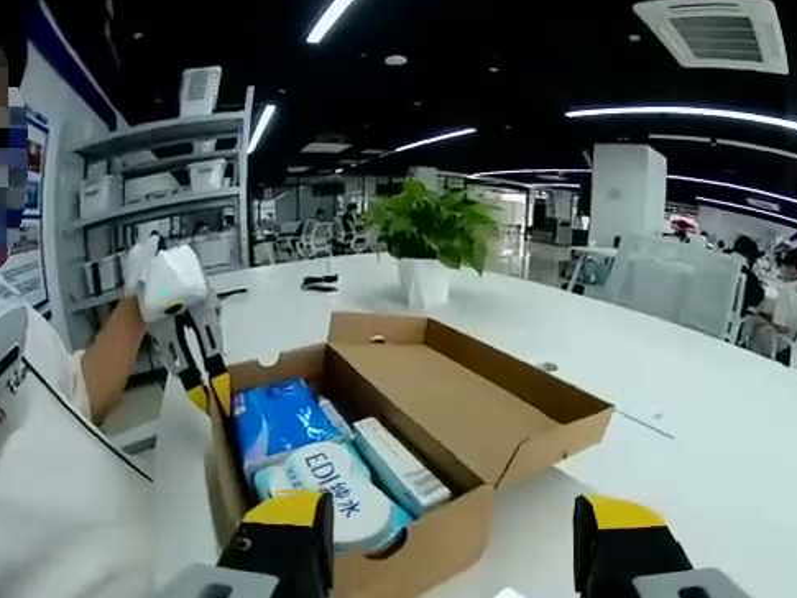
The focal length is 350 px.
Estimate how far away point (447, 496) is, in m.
0.232
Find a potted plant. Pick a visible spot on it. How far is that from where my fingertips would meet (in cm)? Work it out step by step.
Where the fingertips would meet: at (470, 483), depth ≈ 12.8 cm
Potted plant: at (437, 232), depth ≈ 82.0 cm
Ahead = object depth − fingertip depth = 82.0 − 12.8 = 69.2 cm
Right of the fingertips ≈ -2.0 cm
Down from the fingertips ≈ -32.4 cm
Total distance = √(ahead² + right² + down²) = √(69.2² + (-2.0)² + (-32.4)²) = 76.4 cm
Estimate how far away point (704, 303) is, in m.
0.822
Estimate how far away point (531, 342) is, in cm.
69.0
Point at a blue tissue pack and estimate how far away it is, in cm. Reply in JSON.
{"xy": [280, 418], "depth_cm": 31.2}
